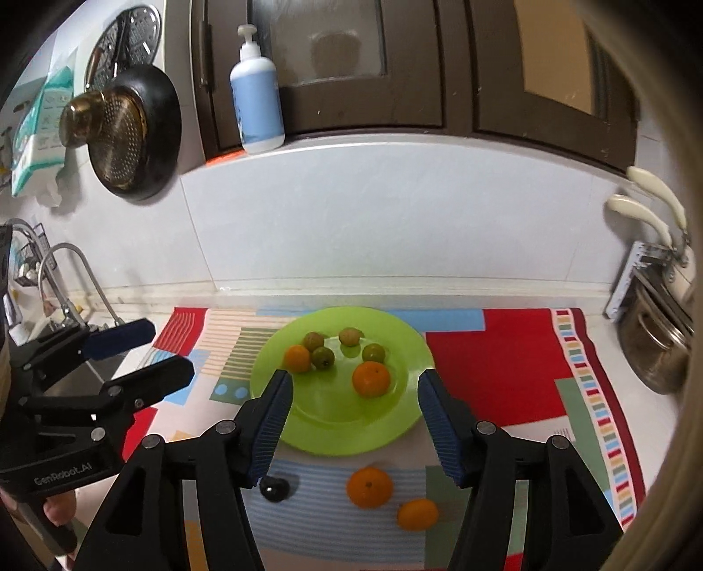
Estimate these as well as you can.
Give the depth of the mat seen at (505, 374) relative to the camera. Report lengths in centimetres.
29.6 centimetres
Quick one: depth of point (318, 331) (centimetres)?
36.5 centimetres
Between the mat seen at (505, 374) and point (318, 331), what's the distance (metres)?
0.256 metres
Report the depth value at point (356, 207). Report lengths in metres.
0.317 metres
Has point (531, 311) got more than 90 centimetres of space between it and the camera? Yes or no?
No
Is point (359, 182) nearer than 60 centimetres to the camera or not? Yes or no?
Yes
